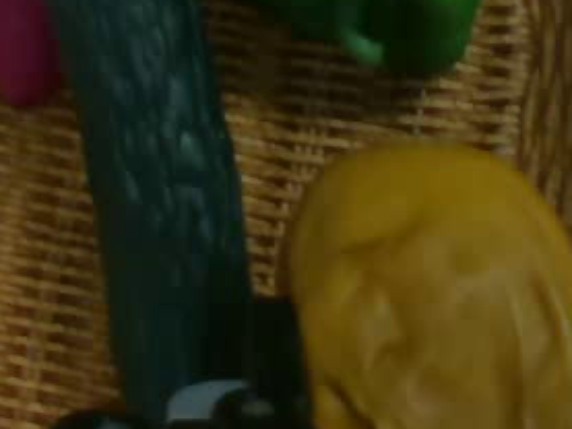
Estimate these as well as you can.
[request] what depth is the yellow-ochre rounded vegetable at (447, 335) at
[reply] Roughly 16.3 cm from the viewpoint.
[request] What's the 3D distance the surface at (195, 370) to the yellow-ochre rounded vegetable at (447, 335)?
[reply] Estimated: 11.3 cm.
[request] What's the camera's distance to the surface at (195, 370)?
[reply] About 26.7 cm.
